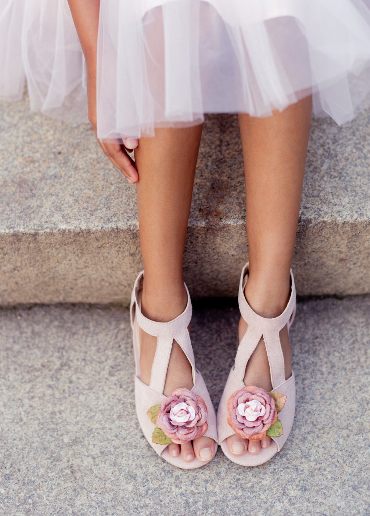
### Tell me the width of the pink suede sandal located at (253, 399) in the real world. Answer in a sentence.
The width of the pink suede sandal located at (253, 399) is 6.2 cm.

